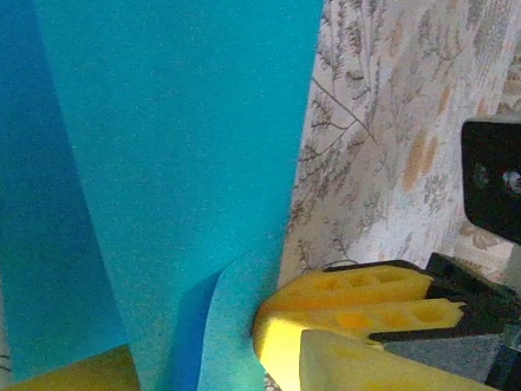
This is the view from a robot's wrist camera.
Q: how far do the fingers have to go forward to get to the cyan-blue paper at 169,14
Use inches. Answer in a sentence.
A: In the gripper's forward direction, the gap from the tips to the cyan-blue paper at 169,14 measures 0.9in.
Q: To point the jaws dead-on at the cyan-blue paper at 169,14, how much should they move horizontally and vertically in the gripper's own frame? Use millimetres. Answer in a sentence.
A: The sideways and vertical offset from the gripper's axis to the cyan-blue paper at 169,14 is 13mm to the left and 63mm up.
